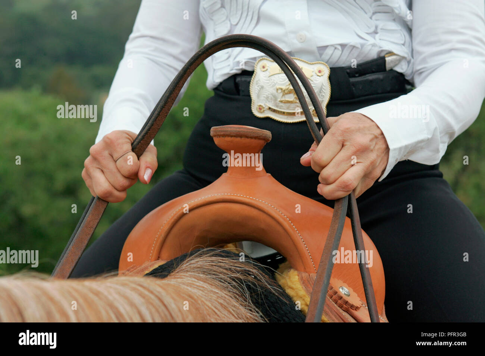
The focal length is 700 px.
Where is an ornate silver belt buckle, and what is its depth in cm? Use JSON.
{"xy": [283, 93], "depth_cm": 90.4}
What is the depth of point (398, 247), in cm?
88.7
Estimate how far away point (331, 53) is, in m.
0.91
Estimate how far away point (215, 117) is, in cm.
97.1
